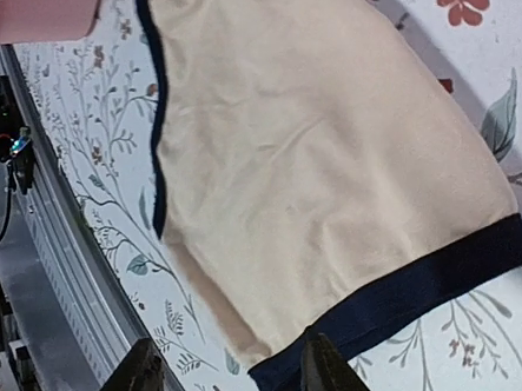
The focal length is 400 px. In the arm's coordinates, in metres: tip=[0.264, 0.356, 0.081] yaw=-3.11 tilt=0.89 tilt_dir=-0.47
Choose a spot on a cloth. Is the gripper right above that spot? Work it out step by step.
Cloth: pixel (311, 210)
Spot straight below the gripper: (349, 287)
Error right in the image ≈ -0.019 m
Error up in the image ≈ 0.026 m
Image right, in the arm's axes = (cos(yaw), sin(yaw)) = (cos(-3.11), sin(-3.11)) = (-1.000, -0.032)
Image up, in the arm's axes = (-sin(yaw), cos(yaw)) = (0.032, -1.000)
Move = error right · image right + error up · image up = -0.019 · (-1.000, -0.032) + 0.026 · (0.032, -1.000) = (0.020, -0.025) m
New position = tip + move = (0.264, 0.356) + (0.020, -0.025) = (0.284, 0.331) m
Length of the move = √(0.020² + (-0.025)²) = 0.032 m
Lined up (within 0.02 m)? 0.032 ≥ 0.02, so no
